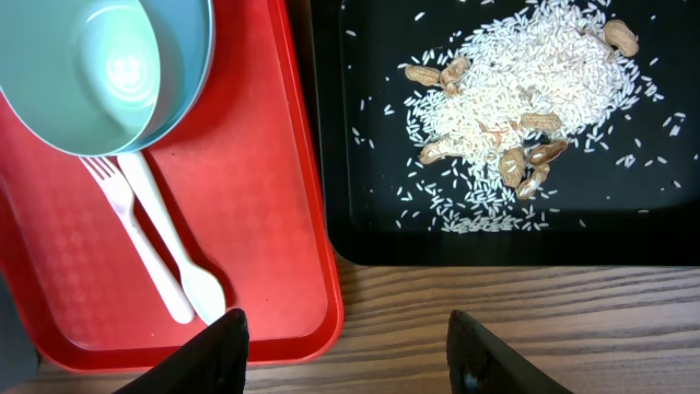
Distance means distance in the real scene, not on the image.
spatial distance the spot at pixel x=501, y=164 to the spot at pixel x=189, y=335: 291 mm
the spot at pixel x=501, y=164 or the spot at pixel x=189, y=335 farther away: the spot at pixel x=189, y=335
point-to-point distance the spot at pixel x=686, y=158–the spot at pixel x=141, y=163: 374 mm
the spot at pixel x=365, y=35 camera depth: 233 mm
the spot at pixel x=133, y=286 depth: 309 mm
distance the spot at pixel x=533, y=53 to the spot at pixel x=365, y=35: 105 mm
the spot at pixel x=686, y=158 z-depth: 220 mm
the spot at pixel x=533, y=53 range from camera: 217 mm
